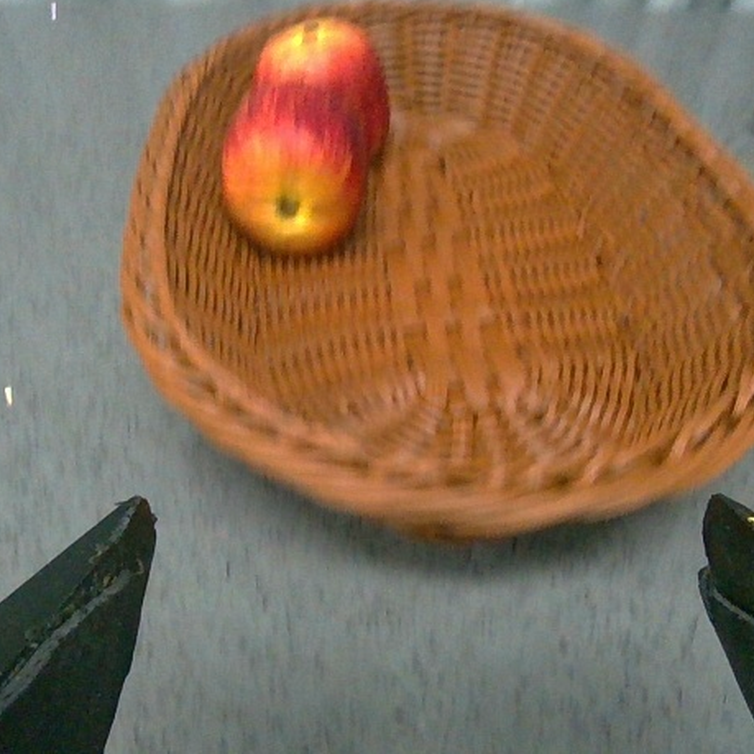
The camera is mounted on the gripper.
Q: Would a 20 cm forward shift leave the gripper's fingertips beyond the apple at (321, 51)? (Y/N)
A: N
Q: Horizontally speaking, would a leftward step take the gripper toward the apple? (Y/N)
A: Y
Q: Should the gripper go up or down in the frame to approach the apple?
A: up
